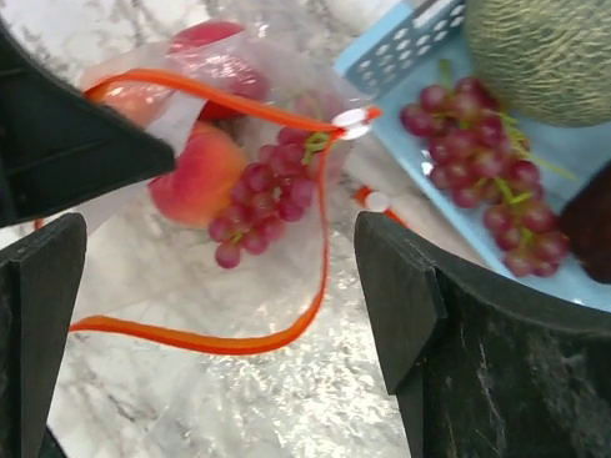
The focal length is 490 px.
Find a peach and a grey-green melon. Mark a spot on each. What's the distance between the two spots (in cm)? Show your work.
Peach: at (191, 195), depth ≈ 34.0 cm
Grey-green melon: at (552, 20), depth ≈ 23.3 cm
Offset in the image plane ≈ 20.5 cm
Depth offset = 34.0 - 23.3 = 10.7 cm
Distance = √(offset in the image plane² + depth offset²) = √(20.5² + 10.7²) = 23.1 cm
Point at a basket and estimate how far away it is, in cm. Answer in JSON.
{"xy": [391, 61], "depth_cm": 33.1}
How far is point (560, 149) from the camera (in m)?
0.324
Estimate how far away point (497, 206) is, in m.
0.306
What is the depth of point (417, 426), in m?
0.100
